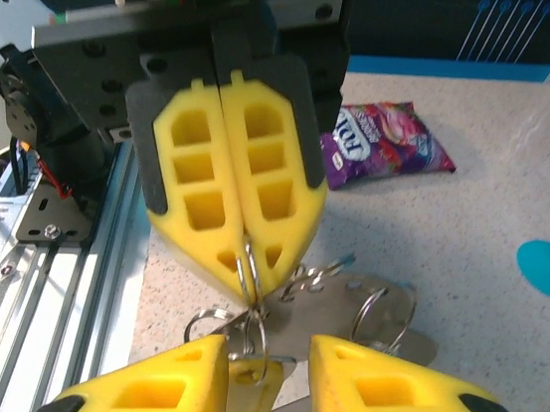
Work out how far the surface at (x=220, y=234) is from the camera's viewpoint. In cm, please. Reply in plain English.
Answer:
It's 10.6 cm away.
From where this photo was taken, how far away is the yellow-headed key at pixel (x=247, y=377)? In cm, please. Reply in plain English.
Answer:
Approximately 11.2 cm.
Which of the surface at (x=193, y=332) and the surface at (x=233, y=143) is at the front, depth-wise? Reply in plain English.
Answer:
It's the surface at (x=233, y=143).
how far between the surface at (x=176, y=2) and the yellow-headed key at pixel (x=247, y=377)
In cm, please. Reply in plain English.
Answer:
Roughly 11.4 cm.
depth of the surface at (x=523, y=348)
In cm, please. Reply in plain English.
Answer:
Roughly 34.8 cm.
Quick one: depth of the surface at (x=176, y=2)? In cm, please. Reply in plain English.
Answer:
I'd estimate 11.7 cm.
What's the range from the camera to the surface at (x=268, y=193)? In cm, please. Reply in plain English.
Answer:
The depth is 11.0 cm.
